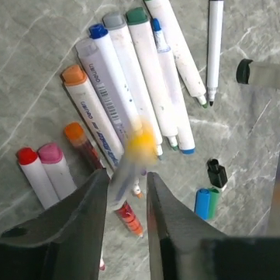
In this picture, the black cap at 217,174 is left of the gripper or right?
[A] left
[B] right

B

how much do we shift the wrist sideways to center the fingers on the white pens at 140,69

0.6 centimeters right

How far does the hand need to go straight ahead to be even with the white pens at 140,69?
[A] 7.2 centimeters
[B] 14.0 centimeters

A

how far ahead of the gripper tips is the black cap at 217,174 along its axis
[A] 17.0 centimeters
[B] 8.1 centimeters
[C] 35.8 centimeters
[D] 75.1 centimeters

B

